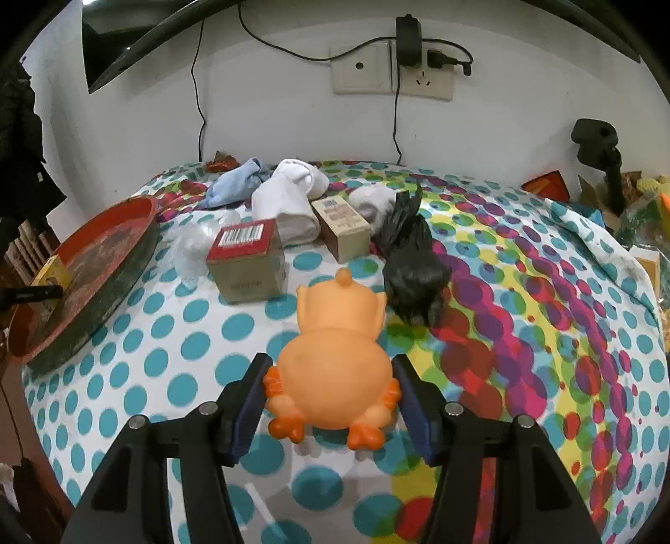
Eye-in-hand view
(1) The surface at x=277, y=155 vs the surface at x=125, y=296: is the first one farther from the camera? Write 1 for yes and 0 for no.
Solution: 1
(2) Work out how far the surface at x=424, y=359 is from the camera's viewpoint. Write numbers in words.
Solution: Fourteen centimetres.
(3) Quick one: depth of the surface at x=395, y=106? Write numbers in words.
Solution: Twenty-nine centimetres.
